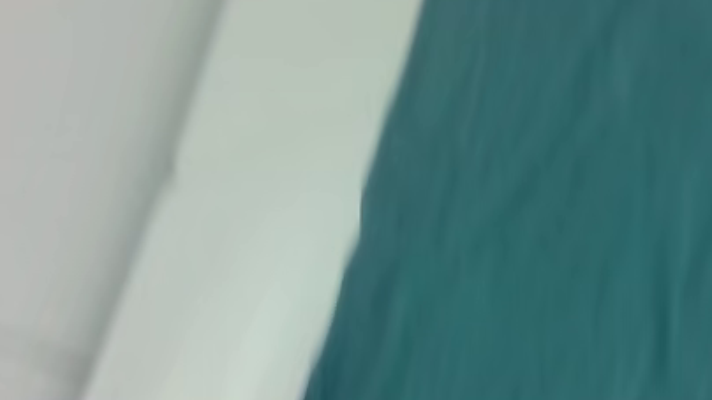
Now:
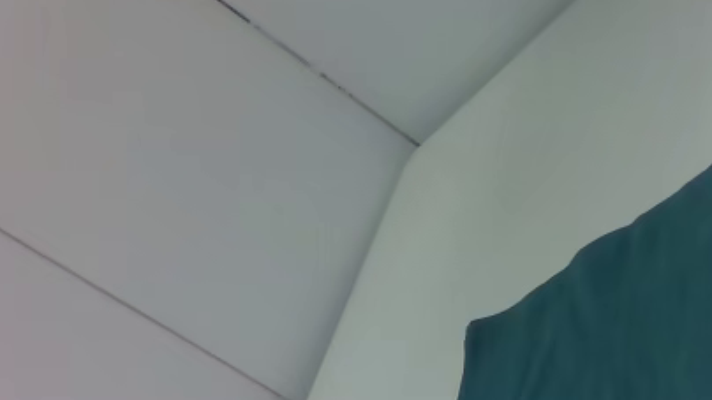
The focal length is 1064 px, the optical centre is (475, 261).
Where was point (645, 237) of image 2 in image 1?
out of view
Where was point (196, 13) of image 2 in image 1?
out of view
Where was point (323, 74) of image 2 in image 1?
out of view
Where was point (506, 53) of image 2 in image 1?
out of view
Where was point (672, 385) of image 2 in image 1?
out of view
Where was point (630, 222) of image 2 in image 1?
out of view
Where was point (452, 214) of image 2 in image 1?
out of view
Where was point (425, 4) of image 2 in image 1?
out of view
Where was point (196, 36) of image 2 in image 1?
out of view
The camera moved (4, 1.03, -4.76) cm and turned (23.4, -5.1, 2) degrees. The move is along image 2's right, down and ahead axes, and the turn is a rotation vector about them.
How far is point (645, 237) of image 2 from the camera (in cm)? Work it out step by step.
In image 1: out of view, so can't triangulate
Depth by eye ≈ 65.4 cm
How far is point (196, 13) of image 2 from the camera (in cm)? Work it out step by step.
In image 1: out of view, so can't triangulate
Depth by eye ≈ 117.9 cm
